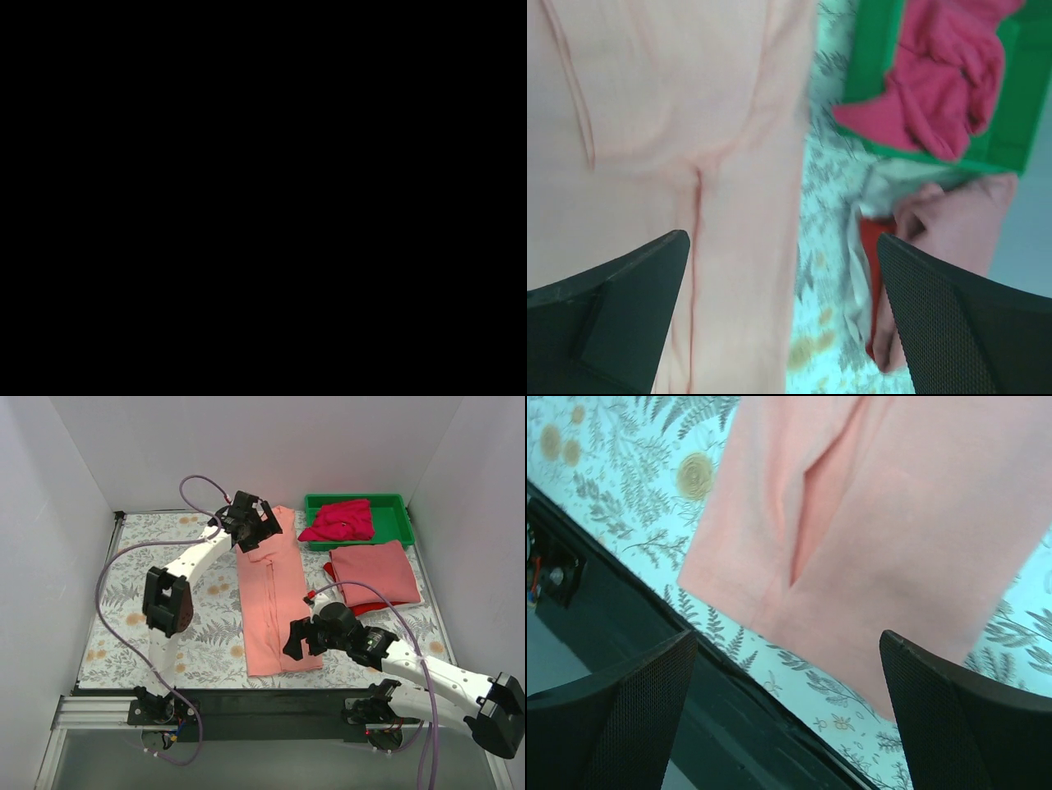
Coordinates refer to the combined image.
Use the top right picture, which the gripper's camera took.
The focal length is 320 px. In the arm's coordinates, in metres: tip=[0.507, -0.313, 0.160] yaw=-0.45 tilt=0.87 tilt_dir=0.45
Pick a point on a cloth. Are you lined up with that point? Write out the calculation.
Cloth: pixel (675, 148)
Spot straight below the gripper: (678, 189)
Error right in the image ≈ 0.000 m
Error up in the image ≈ 0.033 m
Image right, in the arm's axes = (cos(yaw), sin(yaw)) = (cos(-0.45), sin(-0.45)) = (0.900, -0.435)
Image up, in the arm's axes = (-sin(yaw), cos(yaw)) = (0.435, 0.900)
Move = error right × image right + error up × image up = 0.000 × (0.900, -0.435) + 0.033 × (0.435, 0.900) = (0.014, 0.030) m
Goal = tip + move = (0.507, -0.313) + (0.014, 0.030) = (0.521, -0.283) m
Length of the move = √(0.014² + 0.030²) = 0.033 m
Lined up (within 0.02 m)? 0.033 ≥ 0.02, so no
